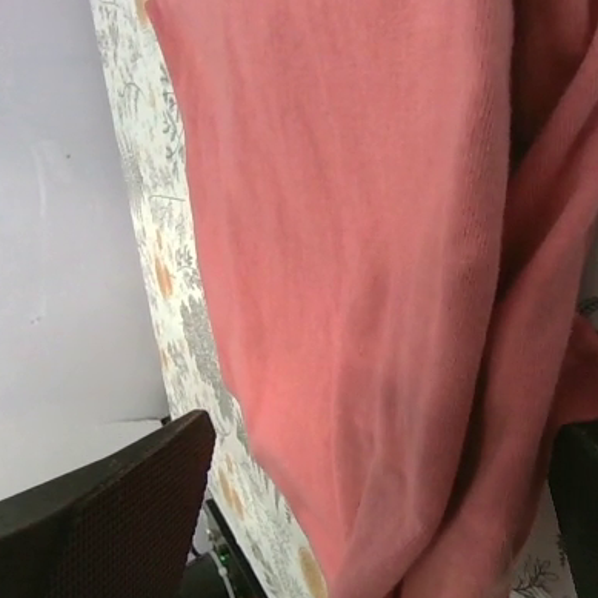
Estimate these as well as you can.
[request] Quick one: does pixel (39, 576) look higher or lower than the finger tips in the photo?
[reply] lower
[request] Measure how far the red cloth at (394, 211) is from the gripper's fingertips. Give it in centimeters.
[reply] 5.1
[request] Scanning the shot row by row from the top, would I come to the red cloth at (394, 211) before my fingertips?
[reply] yes
